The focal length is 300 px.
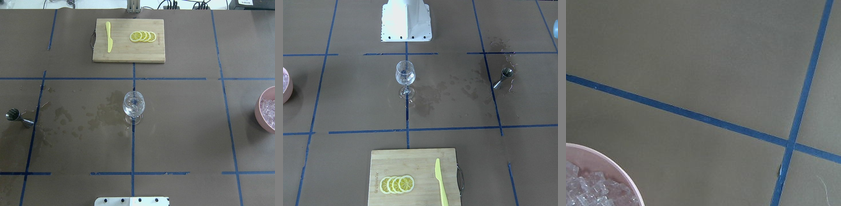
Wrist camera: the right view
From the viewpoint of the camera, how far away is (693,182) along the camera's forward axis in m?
0.399

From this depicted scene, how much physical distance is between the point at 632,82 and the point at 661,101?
0.052m

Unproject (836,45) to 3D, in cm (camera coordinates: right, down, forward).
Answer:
(19.2, -8.3, 43.3)

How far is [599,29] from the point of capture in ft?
1.472

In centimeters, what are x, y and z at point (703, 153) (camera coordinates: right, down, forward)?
(0.0, 7.0, 40.7)

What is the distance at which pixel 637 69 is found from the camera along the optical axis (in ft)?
1.426

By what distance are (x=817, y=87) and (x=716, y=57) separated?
0.149m

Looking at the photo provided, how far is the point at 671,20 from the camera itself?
0.448 meters

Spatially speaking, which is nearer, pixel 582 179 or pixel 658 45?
pixel 582 179

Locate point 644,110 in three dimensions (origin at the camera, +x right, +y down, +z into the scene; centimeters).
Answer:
(-8.4, 1.1, 42.2)

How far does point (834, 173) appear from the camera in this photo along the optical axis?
397 millimetres

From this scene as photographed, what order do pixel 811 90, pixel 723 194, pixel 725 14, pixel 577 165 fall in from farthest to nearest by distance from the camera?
pixel 725 14 → pixel 811 90 → pixel 723 194 → pixel 577 165

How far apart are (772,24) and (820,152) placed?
197 millimetres

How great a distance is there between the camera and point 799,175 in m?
0.398

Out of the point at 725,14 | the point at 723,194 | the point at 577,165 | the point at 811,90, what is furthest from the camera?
the point at 725,14

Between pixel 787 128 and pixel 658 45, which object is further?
pixel 658 45

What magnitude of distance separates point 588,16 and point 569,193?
0.262m

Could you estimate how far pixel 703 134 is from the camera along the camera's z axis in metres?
0.412

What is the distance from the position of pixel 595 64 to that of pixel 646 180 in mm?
186

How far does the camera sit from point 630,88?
42.9cm

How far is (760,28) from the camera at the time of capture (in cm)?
44.2

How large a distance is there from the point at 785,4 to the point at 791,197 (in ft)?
0.916
